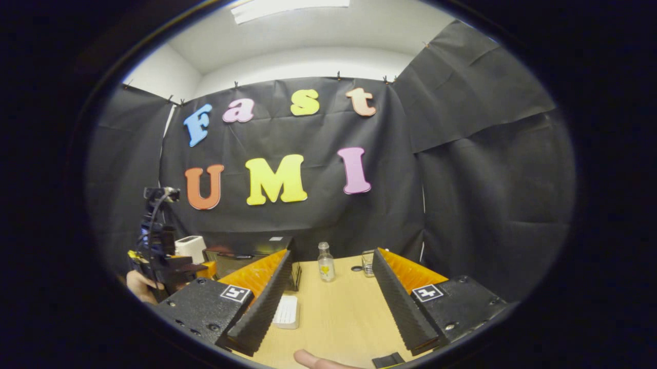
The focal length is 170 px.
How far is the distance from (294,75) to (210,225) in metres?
1.437

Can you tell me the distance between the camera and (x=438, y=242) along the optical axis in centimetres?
78.0

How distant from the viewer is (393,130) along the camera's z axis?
100.9cm

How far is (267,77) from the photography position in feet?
3.330

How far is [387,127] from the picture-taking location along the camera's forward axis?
39.96 inches

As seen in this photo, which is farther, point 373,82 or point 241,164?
point 373,82

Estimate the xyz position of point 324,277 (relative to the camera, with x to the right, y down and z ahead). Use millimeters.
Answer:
(-24, 418, 588)

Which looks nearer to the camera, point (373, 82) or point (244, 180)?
point (244, 180)

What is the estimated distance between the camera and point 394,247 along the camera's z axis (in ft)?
3.097

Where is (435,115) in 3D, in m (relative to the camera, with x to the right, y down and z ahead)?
(0.603, -0.470, 0.715)

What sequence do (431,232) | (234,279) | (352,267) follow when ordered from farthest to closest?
(431,232), (352,267), (234,279)

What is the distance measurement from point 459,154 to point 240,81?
1636mm

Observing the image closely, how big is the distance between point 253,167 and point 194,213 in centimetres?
52.7

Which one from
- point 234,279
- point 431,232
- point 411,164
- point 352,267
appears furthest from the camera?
point 411,164

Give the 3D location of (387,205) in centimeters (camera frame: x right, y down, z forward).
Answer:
(35.7, 12.4, 97.2)

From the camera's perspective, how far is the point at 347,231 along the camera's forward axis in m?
0.937

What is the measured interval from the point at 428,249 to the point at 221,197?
135.3 cm

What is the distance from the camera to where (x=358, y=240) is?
0.938 m

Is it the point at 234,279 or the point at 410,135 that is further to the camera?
the point at 410,135

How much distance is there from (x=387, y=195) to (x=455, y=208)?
0.428 metres

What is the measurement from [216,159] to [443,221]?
1431mm

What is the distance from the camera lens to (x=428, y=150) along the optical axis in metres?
0.848

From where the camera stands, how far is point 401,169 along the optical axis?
0.981 meters
